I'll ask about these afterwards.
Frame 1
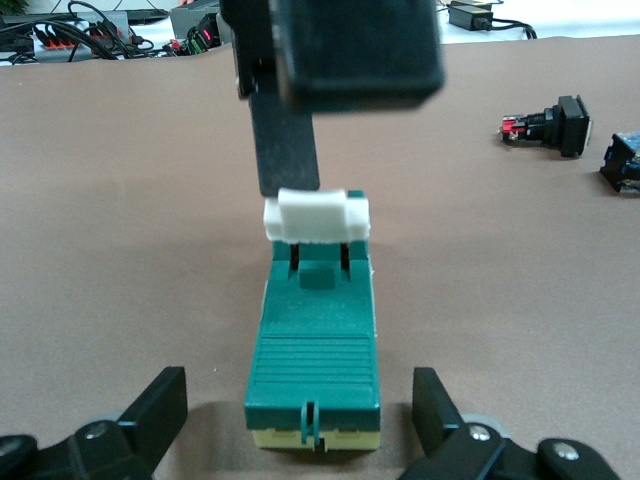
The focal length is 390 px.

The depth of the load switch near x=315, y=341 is fourteen centimetres.
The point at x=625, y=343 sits seventeen centimetres from the camera.
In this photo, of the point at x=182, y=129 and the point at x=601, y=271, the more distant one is the point at x=182, y=129.
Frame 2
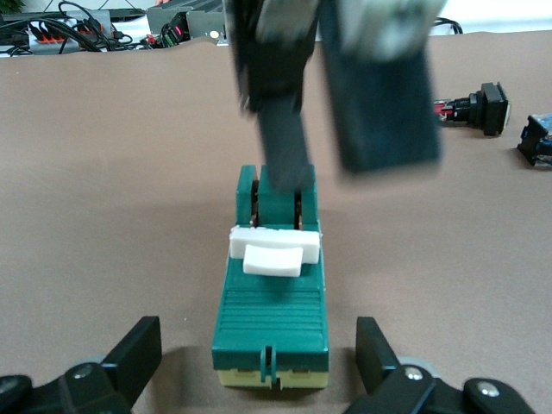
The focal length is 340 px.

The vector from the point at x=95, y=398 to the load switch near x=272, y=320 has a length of six centimetres.
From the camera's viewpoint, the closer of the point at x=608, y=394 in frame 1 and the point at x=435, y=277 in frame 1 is the point at x=608, y=394 in frame 1.
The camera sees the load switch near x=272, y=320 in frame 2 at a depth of thirteen centimetres.
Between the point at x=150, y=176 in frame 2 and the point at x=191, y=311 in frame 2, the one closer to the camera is the point at x=191, y=311 in frame 2.
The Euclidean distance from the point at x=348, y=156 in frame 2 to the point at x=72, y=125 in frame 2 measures thirty-six centimetres.
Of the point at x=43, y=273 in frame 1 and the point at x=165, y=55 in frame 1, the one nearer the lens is the point at x=43, y=273 in frame 1.
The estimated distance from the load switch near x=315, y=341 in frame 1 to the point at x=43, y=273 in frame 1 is eighteen centimetres.
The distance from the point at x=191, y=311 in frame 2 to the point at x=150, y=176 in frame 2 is fourteen centimetres.
